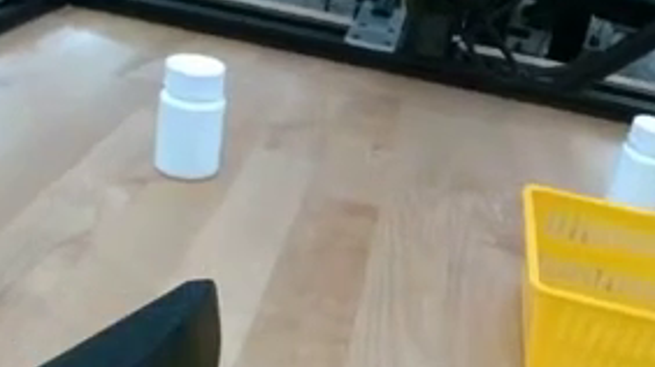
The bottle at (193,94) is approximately 3.9 centimetres in width.
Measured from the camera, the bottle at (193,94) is 43.2 centimetres away.
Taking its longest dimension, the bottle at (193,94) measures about 7.4 centimetres.
